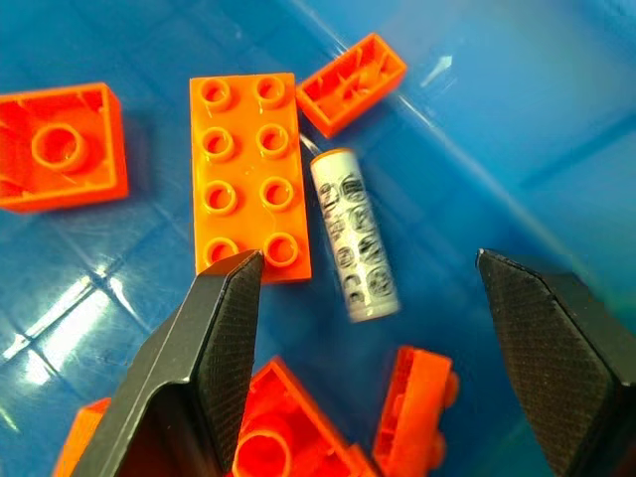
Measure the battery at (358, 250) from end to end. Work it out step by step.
Real span ≈ 5.0 cm
Edge pixels: (331, 150), (376, 317)
Span in the image = √((376 − 331)² + (317 − 150)²) = 173 px
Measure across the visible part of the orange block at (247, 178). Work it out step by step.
Real span ≈ 3.1 cm
Edge pixels: (193, 182), (302, 176)
Span in the image = √((302 − 193)² + (182 − 176)²) = 109 px
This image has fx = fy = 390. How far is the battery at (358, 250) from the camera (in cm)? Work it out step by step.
Depth = focal length × real span / span in the image = 390 × 5.0 / 173 = 11.3 cm
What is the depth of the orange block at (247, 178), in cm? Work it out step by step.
Depth = focal length × real span / span in the image = 390 × 3.1 / 109 = 11.1 cm
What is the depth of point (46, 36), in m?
0.131
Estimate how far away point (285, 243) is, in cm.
10.9
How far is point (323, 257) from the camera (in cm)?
12.1
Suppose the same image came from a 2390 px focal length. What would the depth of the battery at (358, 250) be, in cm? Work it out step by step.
Depth = focal length × real span / span in the image = 2390 × 5.0 / 173 = 69.1 cm
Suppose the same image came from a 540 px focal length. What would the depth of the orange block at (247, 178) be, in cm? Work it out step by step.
Depth = focal length × real span / span in the image = 540 × 3.1 / 109 = 15.4 cm
